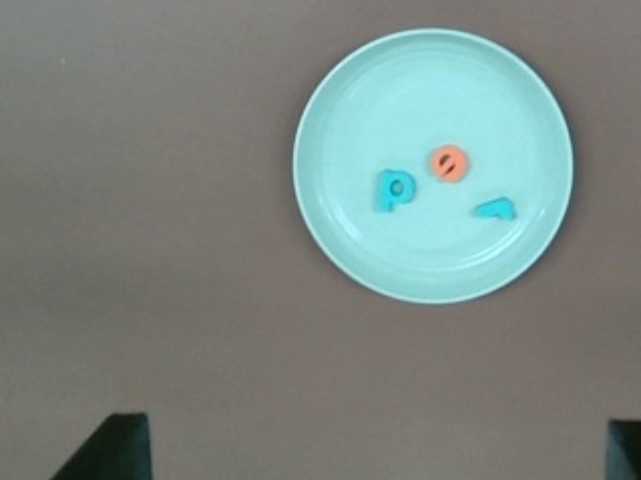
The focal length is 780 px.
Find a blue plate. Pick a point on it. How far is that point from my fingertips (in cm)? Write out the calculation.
Where the fingertips would meet: pixel (385, 436), depth ≈ 16.4 cm
Blue plate: pixel (439, 229), depth ≈ 57.8 cm
Ahead = object depth - fingertip depth = 57.8 - 16.4 = 41.4 cm
Right of the fingertips ≈ 1.2 cm
Down from the fingertips ≈ -0.3 cm
Total distance = √(ahead² + right² + down²) = √(41.4² + 1.2² + (-0.3)²) = 41.4 cm
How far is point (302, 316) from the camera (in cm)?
60.5
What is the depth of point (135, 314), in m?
0.614
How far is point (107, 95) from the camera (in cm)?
58.4
